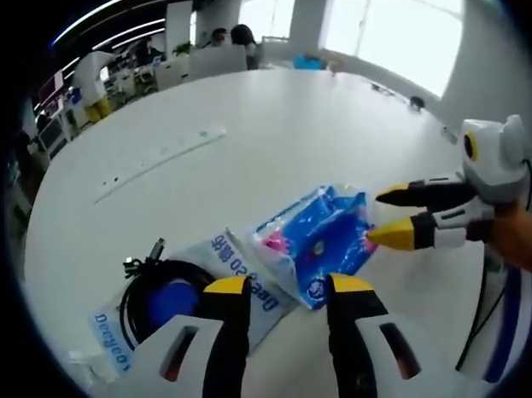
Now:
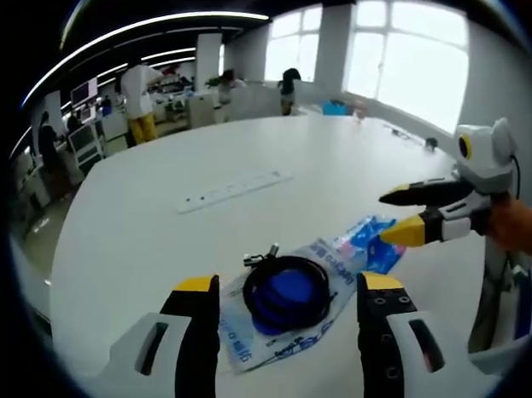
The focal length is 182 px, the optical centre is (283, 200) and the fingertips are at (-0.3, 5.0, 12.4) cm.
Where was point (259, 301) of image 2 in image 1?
[133, 319]
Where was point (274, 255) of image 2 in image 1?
[157, 257]
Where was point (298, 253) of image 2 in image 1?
[192, 254]
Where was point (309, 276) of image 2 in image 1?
[197, 290]
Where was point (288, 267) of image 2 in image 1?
[178, 275]
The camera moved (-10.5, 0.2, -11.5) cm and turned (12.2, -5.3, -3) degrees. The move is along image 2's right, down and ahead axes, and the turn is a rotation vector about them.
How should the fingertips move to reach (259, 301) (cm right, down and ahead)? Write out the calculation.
Match in image 1: (133, 319)
Lens distortion: too large to triangulate
Estimated depth ≈ 19.9 cm
Right of the camera ≈ -3.0 cm
Down from the camera ≈ 12.6 cm
From the fingertips = (right, down, depth) - fingertips = (-3.0, 12.6, 19.9) - (-0.3, 5.0, 12.4) = (-2.7, 7.6, 7.5) cm
Between the fingers? no
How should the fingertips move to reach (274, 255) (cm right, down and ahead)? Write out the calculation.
Match in image 1: (157, 257)
Lens distortion: too large to triangulate
Estimated depth ≈ 25.3 cm
Right of the camera ≈ -1.3 cm
Down from the camera ≈ 8.0 cm
From the fingertips = (right, down, depth) - fingertips = (-1.3, 8.0, 25.3) - (-0.3, 5.0, 12.4) = (-1.0, 3.0, 12.9) cm
Between the fingers? no
